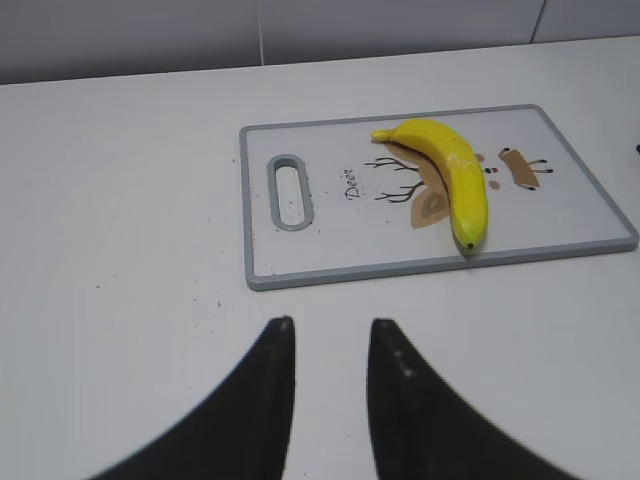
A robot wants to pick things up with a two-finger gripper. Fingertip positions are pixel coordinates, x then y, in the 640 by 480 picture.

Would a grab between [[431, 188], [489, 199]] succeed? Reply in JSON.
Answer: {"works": true}

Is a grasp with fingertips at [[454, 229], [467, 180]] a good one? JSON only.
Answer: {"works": false, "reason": "too_narrow"}

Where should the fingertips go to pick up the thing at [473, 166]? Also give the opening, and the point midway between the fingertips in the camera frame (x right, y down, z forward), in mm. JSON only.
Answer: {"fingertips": [[417, 189], [492, 175]], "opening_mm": 83, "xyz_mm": [138, -42, 502]}

